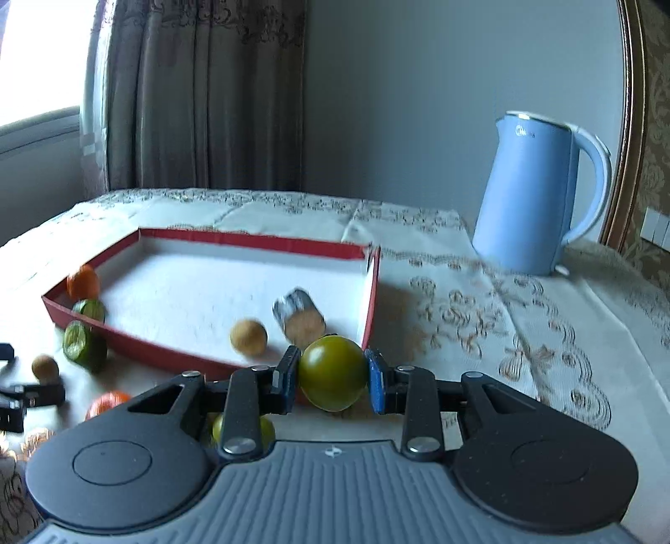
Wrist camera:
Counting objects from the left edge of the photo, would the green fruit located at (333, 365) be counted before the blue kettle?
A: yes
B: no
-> A
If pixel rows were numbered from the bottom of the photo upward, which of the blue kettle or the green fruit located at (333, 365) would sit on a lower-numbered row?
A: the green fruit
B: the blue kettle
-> A
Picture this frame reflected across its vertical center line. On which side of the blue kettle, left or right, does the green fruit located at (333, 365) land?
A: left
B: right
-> B
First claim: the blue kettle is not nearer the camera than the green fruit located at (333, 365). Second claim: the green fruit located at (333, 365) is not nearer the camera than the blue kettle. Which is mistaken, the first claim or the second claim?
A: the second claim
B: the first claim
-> A
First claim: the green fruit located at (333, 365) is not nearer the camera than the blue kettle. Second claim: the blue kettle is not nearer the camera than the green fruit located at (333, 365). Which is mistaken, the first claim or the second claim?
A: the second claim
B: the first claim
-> B
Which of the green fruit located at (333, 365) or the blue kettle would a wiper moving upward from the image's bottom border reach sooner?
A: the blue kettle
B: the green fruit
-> B
